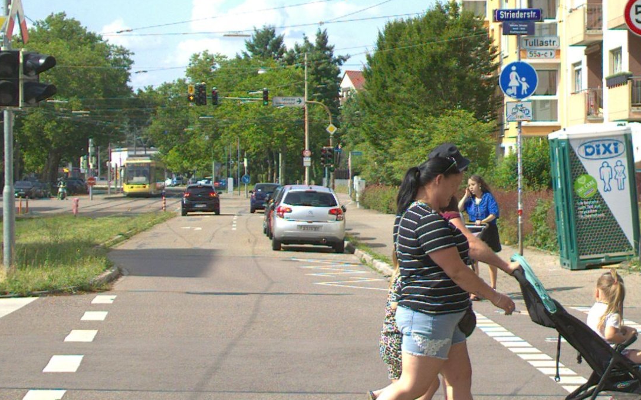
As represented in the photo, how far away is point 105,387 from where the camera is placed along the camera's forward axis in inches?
573

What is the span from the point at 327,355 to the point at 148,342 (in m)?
2.06

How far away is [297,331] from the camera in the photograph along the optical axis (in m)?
20.5

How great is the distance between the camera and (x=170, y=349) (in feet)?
59.0

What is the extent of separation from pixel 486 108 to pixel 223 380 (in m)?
65.2

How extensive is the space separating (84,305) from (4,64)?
172 inches

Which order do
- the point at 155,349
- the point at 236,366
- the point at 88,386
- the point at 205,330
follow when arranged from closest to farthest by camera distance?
the point at 88,386 < the point at 236,366 < the point at 155,349 < the point at 205,330

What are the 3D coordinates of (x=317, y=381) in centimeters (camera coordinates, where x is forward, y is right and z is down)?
(1525, -2, 136)

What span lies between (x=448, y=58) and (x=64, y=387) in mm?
65586

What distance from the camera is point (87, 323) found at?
20877 mm

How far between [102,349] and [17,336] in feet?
5.78

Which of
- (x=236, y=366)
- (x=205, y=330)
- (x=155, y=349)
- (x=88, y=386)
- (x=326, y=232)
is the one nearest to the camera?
(x=88, y=386)

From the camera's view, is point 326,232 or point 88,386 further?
point 326,232

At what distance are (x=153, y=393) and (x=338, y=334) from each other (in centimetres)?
596

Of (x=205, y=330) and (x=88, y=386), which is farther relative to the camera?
(x=205, y=330)

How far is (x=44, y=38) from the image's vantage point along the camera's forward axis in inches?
1075

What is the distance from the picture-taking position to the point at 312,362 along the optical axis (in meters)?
16.8

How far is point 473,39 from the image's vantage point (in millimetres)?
79783

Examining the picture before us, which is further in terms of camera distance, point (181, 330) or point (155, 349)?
point (181, 330)

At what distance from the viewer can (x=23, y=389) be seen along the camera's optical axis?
1443 cm

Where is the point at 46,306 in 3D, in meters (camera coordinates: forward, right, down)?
(23.80, -3.20, 1.24)

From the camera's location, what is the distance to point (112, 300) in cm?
2488

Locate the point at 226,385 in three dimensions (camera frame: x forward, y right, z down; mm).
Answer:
(14716, -680, 1342)
